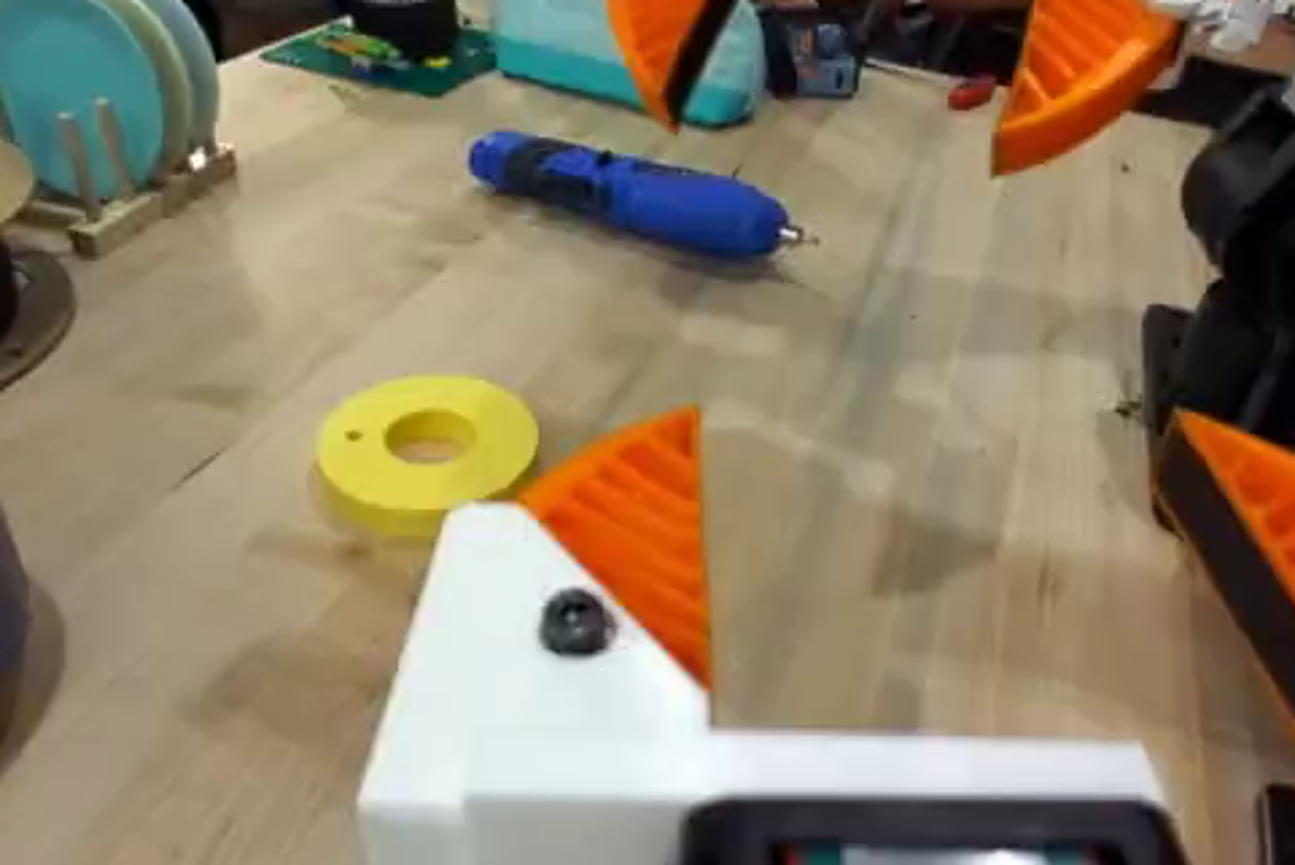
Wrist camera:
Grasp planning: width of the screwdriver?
About 0.044 m.
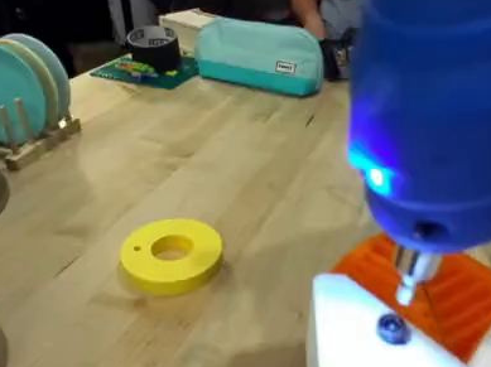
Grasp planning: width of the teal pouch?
About 0.104 m.
